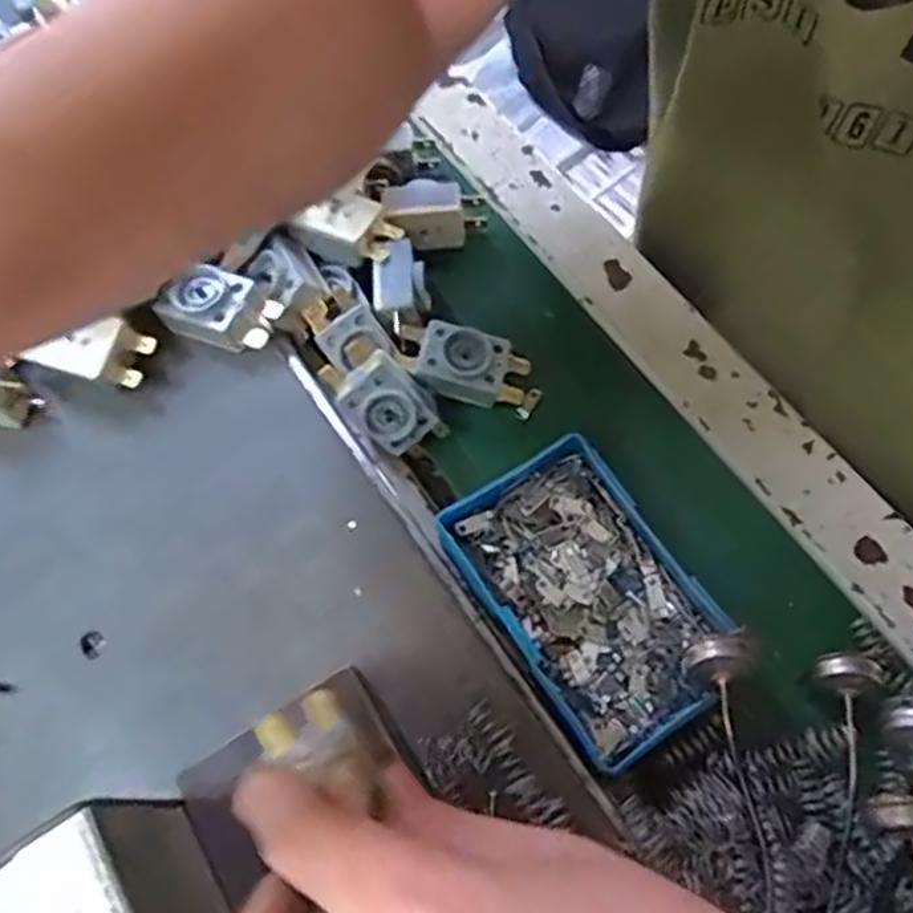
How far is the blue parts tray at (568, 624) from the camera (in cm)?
32.2
